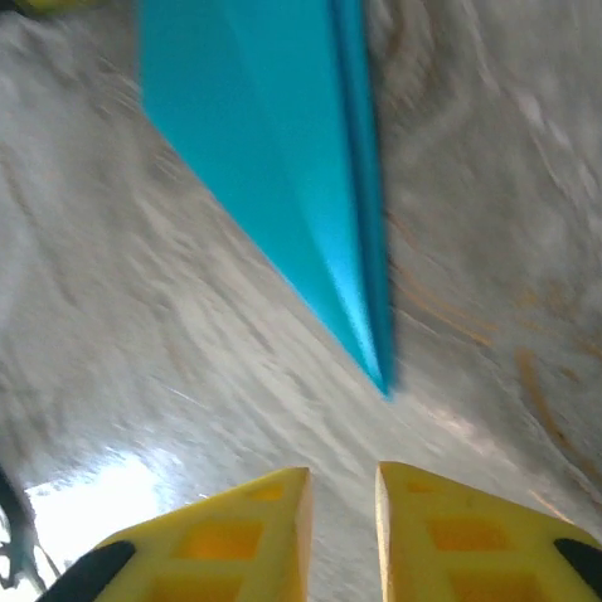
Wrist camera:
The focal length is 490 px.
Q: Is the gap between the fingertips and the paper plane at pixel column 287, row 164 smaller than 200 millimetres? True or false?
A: true
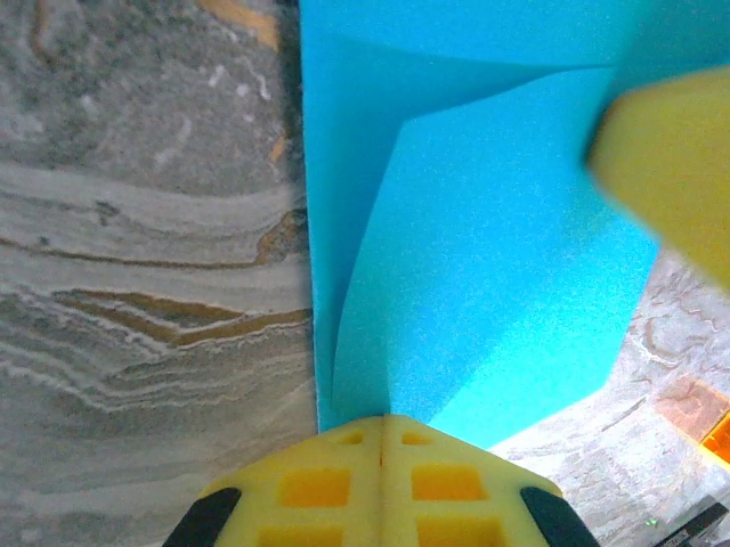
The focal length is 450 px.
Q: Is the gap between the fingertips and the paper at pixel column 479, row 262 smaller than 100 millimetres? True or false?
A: true
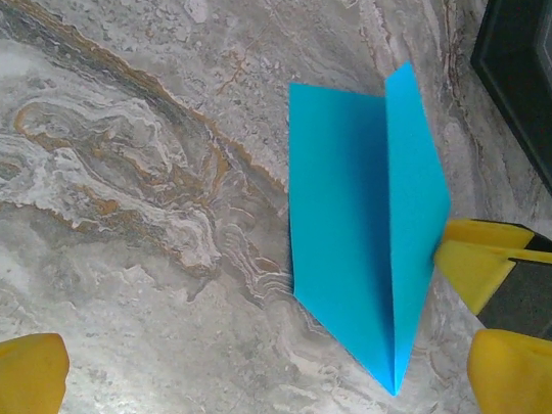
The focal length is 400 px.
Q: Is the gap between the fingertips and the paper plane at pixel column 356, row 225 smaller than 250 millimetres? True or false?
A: true
